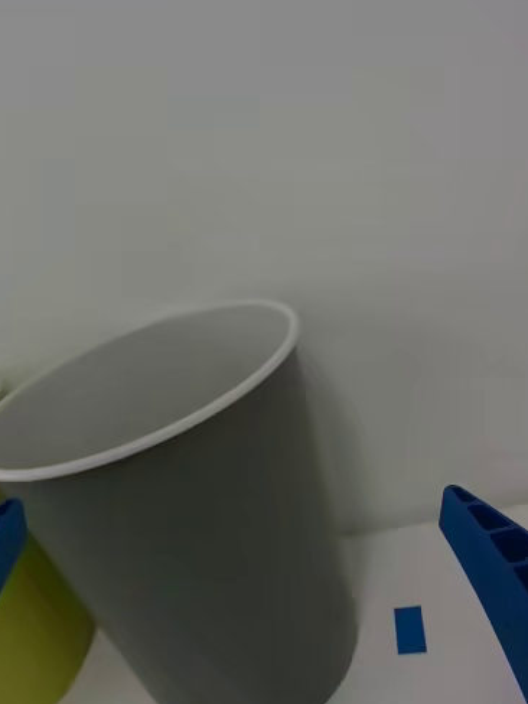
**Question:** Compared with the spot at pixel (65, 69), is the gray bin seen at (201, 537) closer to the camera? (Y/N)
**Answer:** Y

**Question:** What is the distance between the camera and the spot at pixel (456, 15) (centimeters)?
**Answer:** Roughly 33.9 centimeters

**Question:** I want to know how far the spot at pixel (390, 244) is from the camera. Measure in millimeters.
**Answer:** Roughly 397 millimeters

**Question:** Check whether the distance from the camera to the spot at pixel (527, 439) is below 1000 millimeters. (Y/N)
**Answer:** Y

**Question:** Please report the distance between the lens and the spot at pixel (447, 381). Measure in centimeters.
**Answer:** Roughly 44.0 centimeters

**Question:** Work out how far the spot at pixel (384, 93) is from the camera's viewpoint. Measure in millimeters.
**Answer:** Roughly 357 millimeters

